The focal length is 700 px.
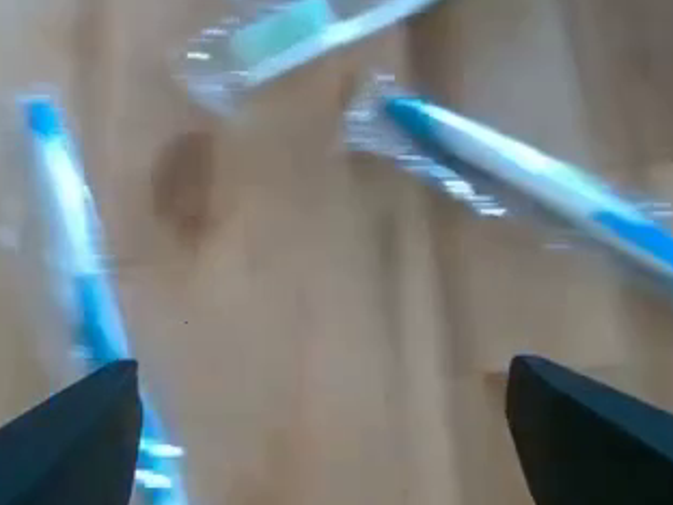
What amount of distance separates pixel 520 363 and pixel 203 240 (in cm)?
10.6

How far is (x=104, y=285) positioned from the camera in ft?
0.60

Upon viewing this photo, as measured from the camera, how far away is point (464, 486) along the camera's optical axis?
6.61 inches

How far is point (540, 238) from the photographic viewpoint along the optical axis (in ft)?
0.60

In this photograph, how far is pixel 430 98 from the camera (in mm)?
197

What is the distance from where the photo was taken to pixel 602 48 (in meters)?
0.20

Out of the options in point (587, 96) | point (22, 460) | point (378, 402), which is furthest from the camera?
point (587, 96)

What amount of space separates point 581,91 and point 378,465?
0.370 ft

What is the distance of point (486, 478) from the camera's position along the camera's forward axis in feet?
0.55

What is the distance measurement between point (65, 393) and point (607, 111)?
16.1 cm

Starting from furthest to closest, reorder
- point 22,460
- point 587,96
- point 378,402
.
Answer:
point 587,96 → point 378,402 → point 22,460

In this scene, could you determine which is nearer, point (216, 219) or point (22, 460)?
point (22, 460)

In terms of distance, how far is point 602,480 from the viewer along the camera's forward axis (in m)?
0.08

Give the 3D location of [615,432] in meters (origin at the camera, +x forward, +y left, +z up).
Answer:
(0.082, -0.031, -0.020)

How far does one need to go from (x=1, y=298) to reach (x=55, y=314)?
0.02 meters

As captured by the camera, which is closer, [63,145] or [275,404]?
[275,404]

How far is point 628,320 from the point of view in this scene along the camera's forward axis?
17.7 centimetres

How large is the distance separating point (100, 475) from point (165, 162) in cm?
12.8

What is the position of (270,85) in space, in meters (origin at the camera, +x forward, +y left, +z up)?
(0.202, 0.019, 0.048)

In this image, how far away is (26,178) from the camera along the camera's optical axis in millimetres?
196

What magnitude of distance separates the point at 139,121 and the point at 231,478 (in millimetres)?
104

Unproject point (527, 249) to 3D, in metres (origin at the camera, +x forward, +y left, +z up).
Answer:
(0.184, -0.048, 0.001)
